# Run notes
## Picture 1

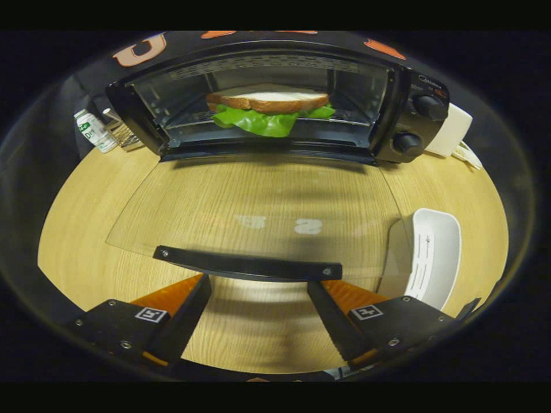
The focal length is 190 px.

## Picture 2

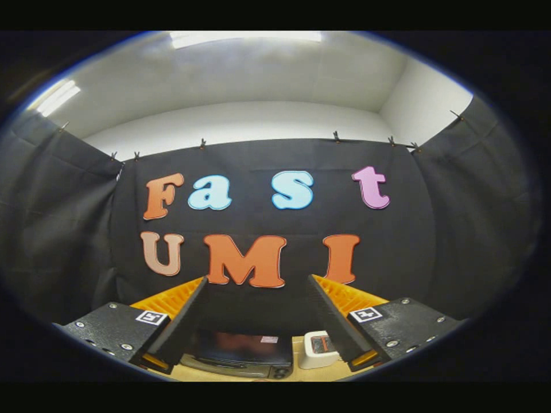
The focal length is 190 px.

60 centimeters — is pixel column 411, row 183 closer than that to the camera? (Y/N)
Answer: N.
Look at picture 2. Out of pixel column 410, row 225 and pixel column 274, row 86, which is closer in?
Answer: pixel column 410, row 225
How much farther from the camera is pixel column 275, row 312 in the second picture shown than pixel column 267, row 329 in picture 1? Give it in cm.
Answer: 62
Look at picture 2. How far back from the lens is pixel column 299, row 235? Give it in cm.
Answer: 88
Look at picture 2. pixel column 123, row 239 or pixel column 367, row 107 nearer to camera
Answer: pixel column 123, row 239
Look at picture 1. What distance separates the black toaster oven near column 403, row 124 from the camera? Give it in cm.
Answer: 15
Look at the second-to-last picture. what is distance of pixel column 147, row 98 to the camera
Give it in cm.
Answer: 16
